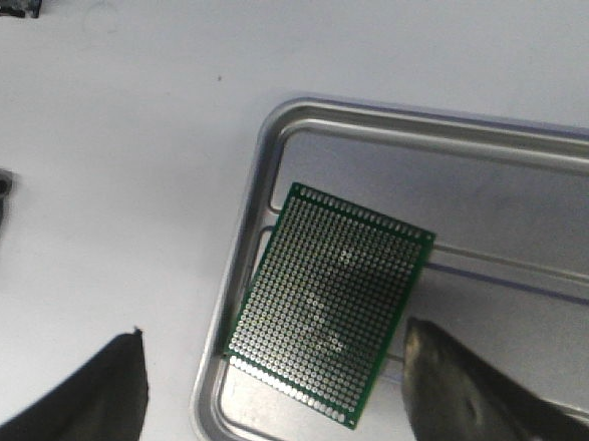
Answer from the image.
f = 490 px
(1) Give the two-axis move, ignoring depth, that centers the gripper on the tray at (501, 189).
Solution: Right by 85 millimetres; up by 19 millimetres.
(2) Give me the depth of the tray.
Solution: Around 186 millimetres.
